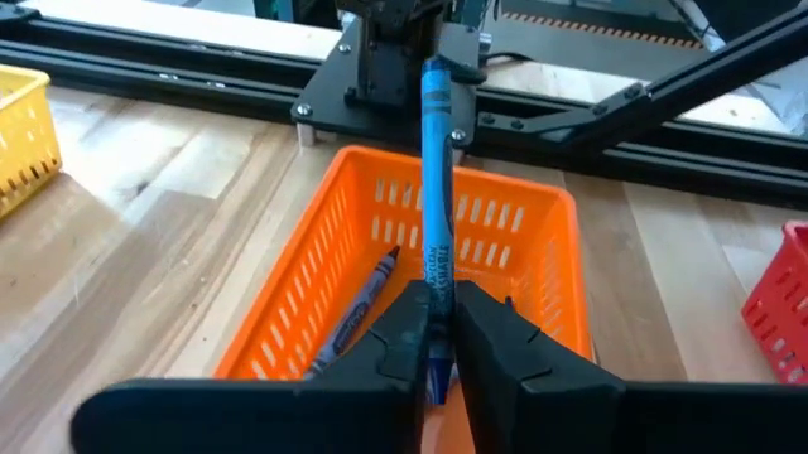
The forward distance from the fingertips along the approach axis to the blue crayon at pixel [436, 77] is 1.9 centimetres.
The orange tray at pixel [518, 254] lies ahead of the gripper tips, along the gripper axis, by 9.9 centimetres.
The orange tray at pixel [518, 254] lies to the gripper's right.
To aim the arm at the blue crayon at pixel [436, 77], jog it 0.2 centimetres to the left and 5.6 centimetres up.
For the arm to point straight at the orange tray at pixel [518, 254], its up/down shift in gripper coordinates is 2.9 centimetres down.
